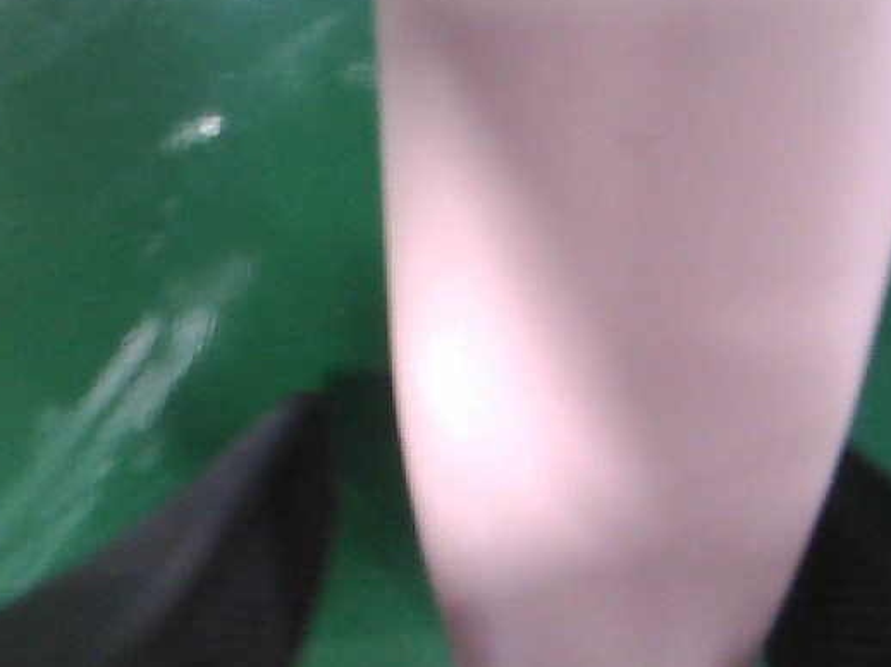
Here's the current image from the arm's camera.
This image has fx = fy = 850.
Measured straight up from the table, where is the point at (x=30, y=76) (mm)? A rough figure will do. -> 0
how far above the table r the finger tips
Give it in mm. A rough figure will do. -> 21
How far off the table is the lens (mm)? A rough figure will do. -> 116
